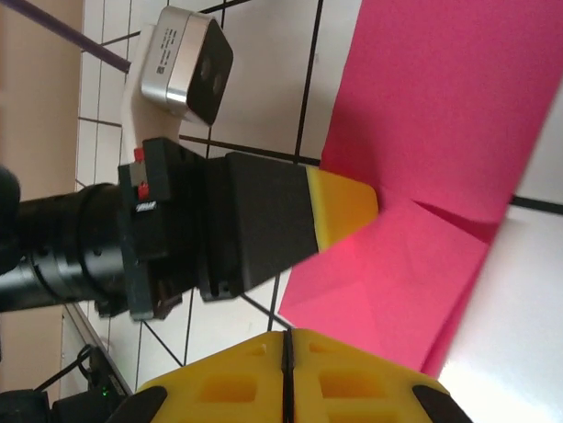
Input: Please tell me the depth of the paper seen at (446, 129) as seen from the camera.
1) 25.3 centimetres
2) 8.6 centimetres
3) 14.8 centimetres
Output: 3
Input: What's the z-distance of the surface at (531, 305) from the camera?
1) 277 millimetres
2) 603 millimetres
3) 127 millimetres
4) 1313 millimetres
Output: 3
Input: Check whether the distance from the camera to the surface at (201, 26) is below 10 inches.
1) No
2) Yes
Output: 2
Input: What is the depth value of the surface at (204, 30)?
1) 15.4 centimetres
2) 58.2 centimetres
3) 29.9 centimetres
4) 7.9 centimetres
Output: 1
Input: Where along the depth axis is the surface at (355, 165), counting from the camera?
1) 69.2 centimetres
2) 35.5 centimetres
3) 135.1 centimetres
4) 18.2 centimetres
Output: 4
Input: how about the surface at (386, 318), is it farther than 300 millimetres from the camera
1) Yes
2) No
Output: 2
